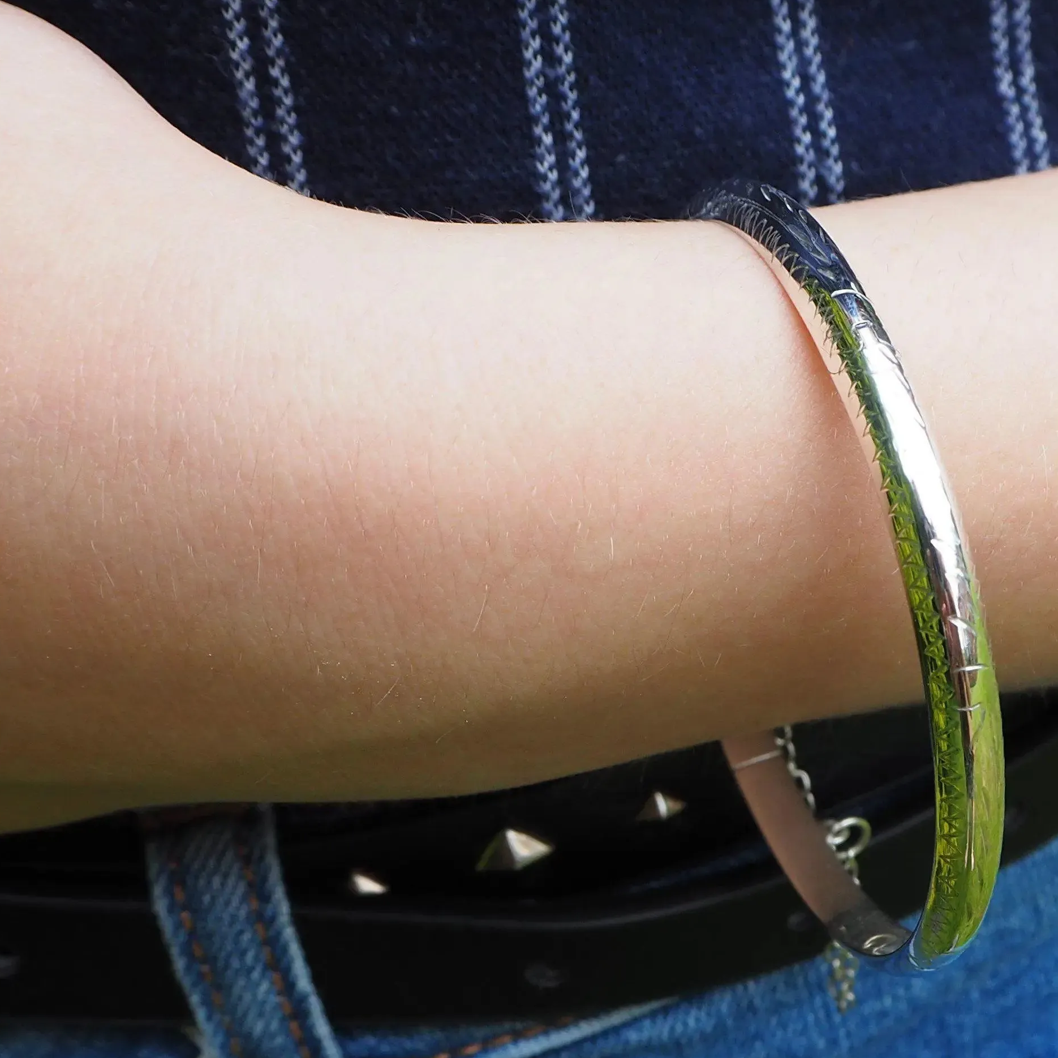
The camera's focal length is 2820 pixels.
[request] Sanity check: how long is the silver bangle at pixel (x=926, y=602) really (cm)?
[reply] 6.5 centimeters
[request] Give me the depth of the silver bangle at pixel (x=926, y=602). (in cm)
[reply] 23.4 centimeters
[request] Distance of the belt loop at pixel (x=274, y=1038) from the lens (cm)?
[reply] 26.9 centimeters
